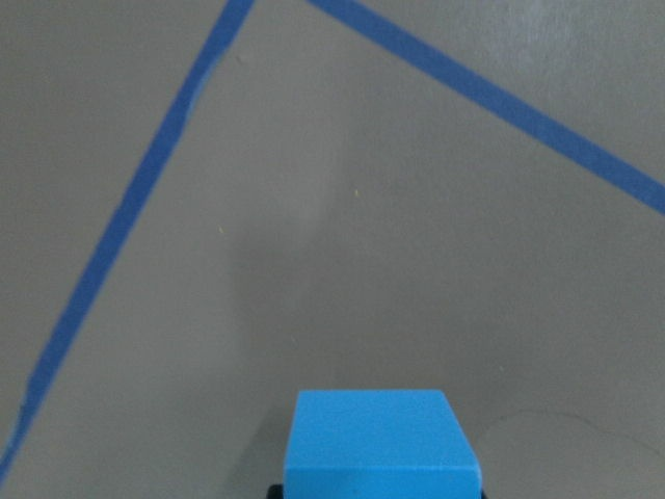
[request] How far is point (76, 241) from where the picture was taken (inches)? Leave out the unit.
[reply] 8.2
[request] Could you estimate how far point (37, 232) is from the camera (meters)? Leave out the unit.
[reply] 0.209
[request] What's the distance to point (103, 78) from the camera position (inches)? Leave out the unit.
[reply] 8.0
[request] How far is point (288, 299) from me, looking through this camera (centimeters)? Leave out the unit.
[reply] 20.6
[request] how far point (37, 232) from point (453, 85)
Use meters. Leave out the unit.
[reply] 0.189
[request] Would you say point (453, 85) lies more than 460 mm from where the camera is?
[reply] Nope
